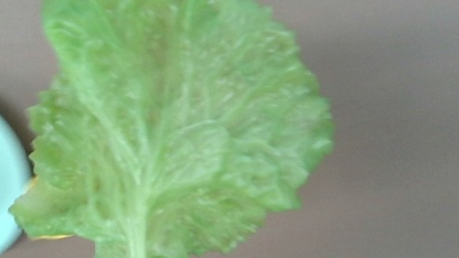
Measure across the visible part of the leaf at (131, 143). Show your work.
Physical size ≈ 11.7 cm
Edge pixels: (54, 234), (253, 1)
Size in pixels = √((253 − 54)² + (234 − 1)²) = 306 px
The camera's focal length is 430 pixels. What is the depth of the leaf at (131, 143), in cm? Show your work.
Depth = focal length × physical size ÷ size in pixels = 430 × 11.7 ÷ 306 = 16.4 cm
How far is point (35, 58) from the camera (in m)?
0.388
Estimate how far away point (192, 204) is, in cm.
16.3
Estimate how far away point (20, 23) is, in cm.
37.7
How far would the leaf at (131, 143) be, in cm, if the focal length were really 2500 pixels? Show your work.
Depth = focal length × physical size ÷ size in pixels = 2500 × 11.7 ÷ 306 = 95.6 cm
